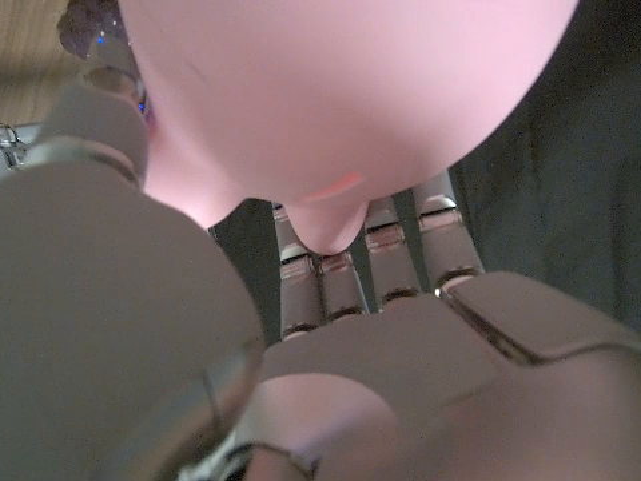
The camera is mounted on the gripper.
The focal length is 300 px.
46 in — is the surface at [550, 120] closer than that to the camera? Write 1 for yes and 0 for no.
1
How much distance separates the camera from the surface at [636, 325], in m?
around 0.492 m
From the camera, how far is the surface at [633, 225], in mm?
around 465 mm
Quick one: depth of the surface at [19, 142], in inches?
around 11.4 in
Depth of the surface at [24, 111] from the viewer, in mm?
around 415 mm
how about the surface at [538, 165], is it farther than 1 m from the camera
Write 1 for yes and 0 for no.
0
